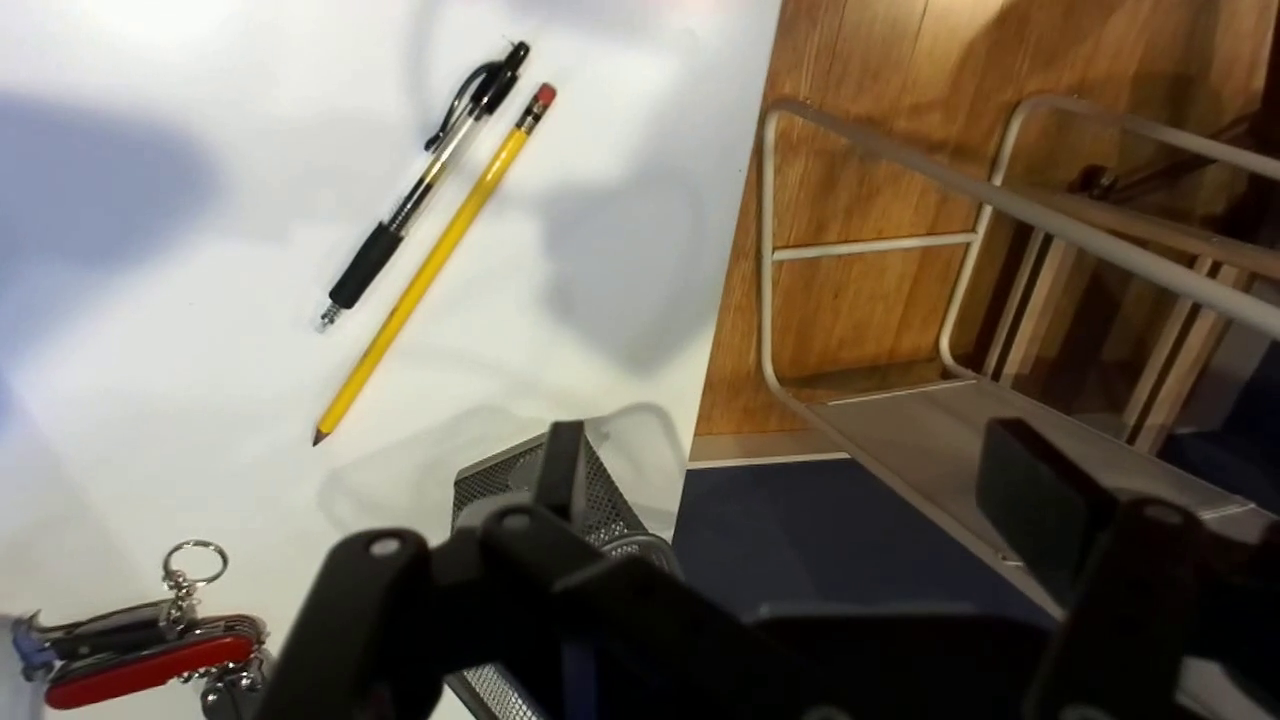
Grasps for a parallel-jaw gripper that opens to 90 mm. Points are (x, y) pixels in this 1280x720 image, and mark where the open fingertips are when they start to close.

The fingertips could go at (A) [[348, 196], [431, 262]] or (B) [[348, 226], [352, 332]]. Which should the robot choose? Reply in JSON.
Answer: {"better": "A", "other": "slips"}

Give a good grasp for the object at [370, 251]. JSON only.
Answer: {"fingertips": [[345, 214], [417, 265]]}

